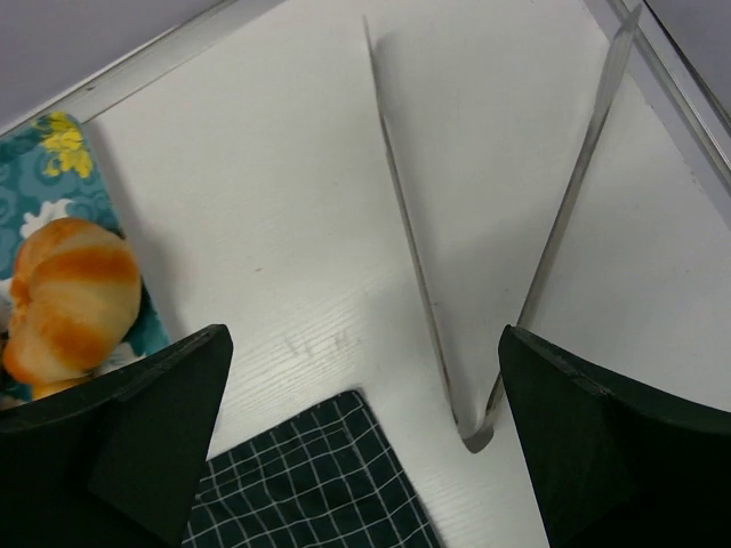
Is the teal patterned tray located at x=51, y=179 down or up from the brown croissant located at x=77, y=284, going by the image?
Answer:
up
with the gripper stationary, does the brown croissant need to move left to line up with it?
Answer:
no
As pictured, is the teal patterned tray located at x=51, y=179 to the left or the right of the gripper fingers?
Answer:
left
